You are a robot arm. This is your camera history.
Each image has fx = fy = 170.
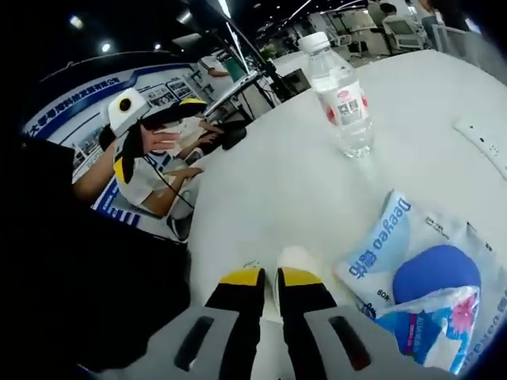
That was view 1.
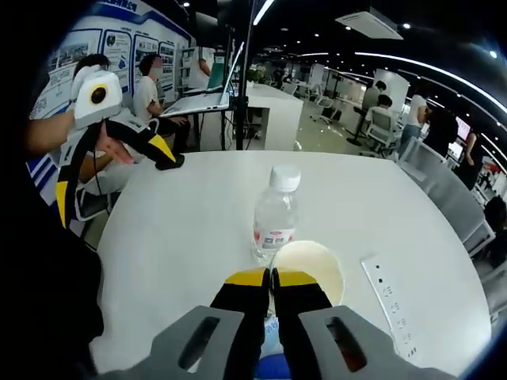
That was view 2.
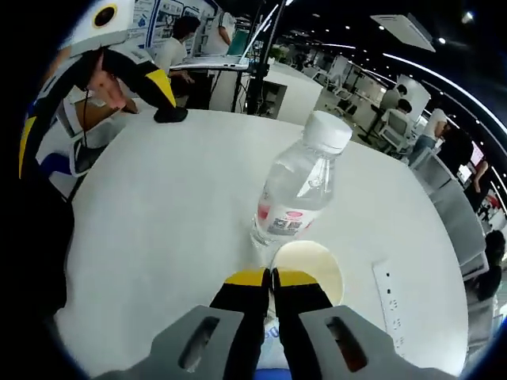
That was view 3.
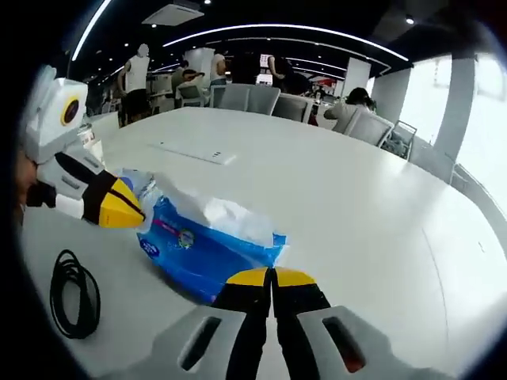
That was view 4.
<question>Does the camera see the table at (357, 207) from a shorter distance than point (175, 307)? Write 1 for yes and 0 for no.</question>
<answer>0</answer>
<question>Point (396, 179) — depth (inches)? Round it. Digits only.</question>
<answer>17</answer>
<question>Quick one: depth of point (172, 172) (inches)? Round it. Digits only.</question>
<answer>12</answer>
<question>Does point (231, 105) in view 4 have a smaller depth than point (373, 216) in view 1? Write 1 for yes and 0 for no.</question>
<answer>0</answer>
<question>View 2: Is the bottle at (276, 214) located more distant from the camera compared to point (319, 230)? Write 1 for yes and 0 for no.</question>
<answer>0</answer>
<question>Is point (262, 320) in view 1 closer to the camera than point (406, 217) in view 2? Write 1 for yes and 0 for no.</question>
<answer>1</answer>
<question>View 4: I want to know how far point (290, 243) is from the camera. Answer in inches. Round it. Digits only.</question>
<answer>8</answer>
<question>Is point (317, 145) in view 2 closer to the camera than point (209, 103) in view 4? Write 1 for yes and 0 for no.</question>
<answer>0</answer>
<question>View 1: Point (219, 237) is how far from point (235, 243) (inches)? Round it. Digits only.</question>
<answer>2</answer>
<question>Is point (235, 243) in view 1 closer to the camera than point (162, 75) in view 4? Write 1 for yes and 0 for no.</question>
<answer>1</answer>
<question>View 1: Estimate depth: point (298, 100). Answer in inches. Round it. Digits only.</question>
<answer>19</answer>
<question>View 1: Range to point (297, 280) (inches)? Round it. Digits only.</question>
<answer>4</answer>
